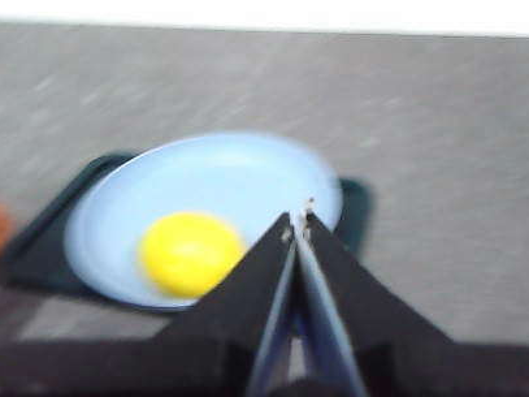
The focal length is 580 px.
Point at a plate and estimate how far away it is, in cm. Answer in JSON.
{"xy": [222, 182], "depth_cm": 50.2}
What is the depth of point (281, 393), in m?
0.08
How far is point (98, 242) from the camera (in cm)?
43.5
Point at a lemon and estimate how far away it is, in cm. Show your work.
Pixel: (187, 253)
Edges: (153, 286), (220, 218)
Apparent span = sqrt((220 - 153)^2 + (286 - 218)^2) = 95 px
Actual span: about 5.9 cm
Distance = focal length * actual span / apparent span = 580 * 5.9 / 95 = 36.0 cm
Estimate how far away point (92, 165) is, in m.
0.54
